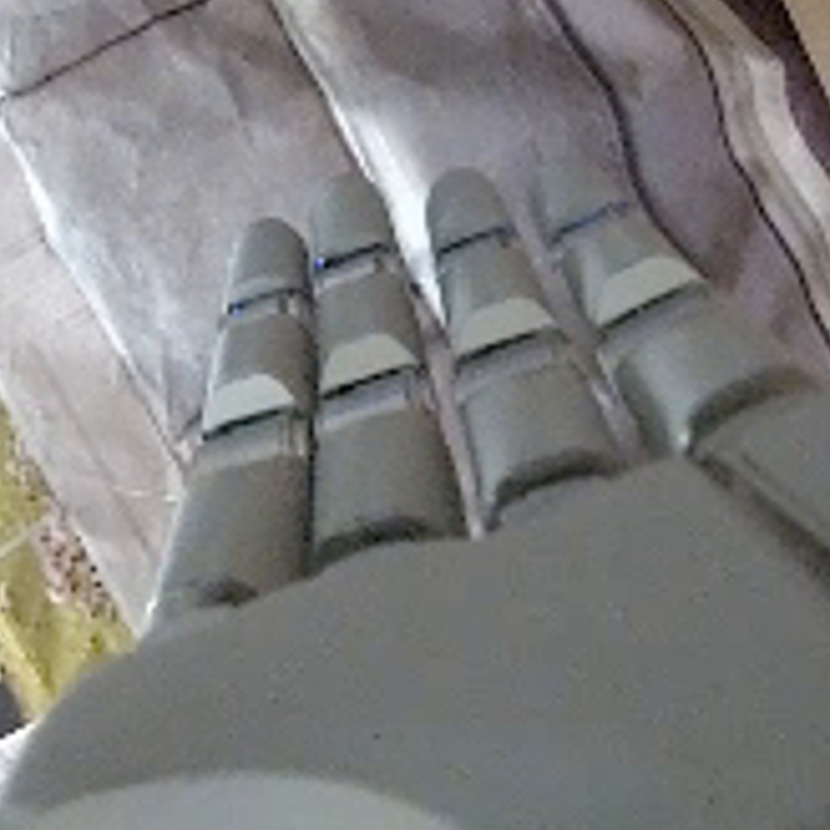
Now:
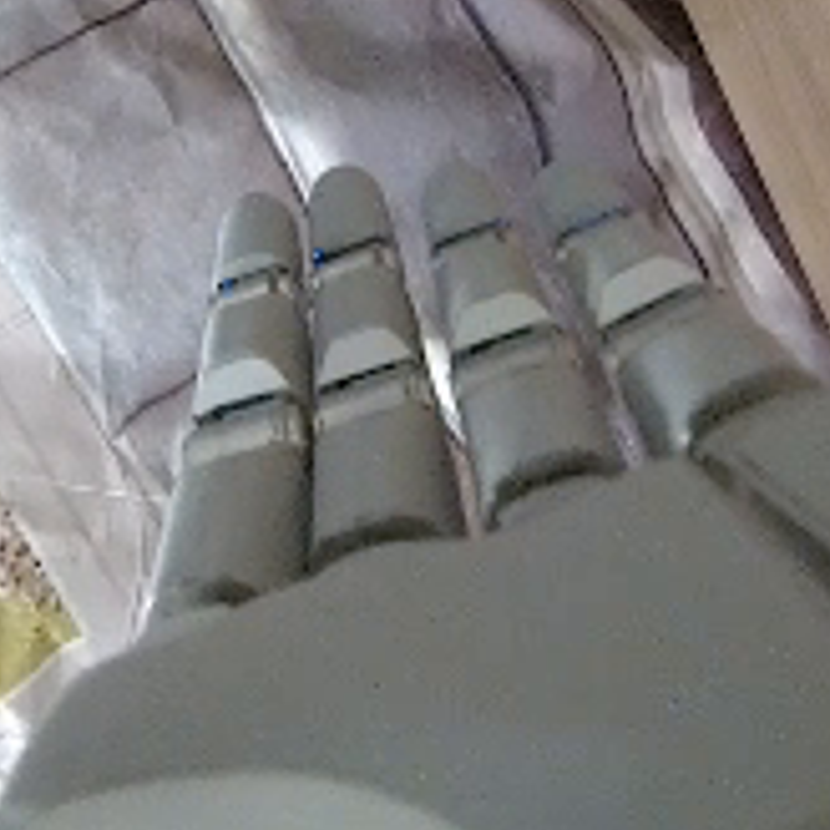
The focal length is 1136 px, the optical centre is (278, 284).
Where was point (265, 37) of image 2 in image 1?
[335, 31]
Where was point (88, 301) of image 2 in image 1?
[149, 300]
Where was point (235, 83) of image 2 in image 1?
[303, 76]
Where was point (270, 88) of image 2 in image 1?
[340, 82]
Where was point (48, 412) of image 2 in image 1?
[106, 413]
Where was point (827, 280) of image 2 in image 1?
out of view
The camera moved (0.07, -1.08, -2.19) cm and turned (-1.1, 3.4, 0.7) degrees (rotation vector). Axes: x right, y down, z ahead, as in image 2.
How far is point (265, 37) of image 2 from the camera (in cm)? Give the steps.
Match in image 1: (335, 31)
Lens distortion: small, but non-square pixels can throw off triangulation
Estimated depth ~ 58.9 cm
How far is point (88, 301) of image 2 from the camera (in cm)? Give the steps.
Match in image 1: (149, 300)
Lens distortion: small
With the camera's turn undone = (149, 300) rotated by (1.1, -3.4, -0.7) degrees = (80, 280)
Disparity in y = 280 - 301 = -21 px
Pixels from centre = 280 - 284 = -4 px
Depth = (focal length * move down - pixels from centre * move ahead) / disparity = (1136 * (-1.08) - (-4) * (-2.19)) / (-21) = (-1226.88 - 8.76) / (-21) = -1235.64 / (-21) = 58.8 cm
